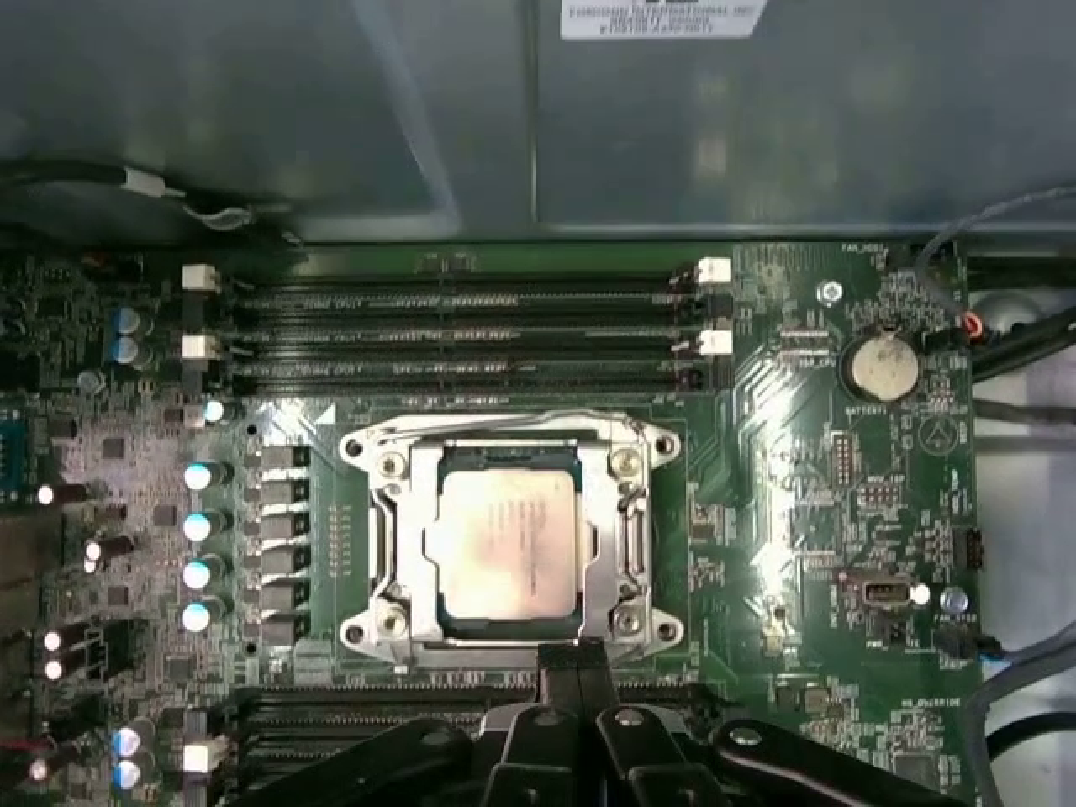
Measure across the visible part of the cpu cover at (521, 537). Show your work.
Physical span ≈ 8.2 cm
Edges: (370, 541), (649, 535)
Span in pixels = √((649 − 370)² + (541 − 535)²) = 279 px
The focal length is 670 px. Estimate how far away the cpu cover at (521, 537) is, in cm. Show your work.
Depth = focal length × physical span ÷ span in pixels = 670 × 8.2 ÷ 279 = 19.7 cm
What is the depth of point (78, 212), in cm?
17.3
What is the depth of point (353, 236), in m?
0.20
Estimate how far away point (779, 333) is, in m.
0.20
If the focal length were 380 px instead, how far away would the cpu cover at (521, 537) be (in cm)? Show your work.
Depth = focal length × physical span ÷ span in pixels = 380 × 8.2 ÷ 279 = 11.2 cm
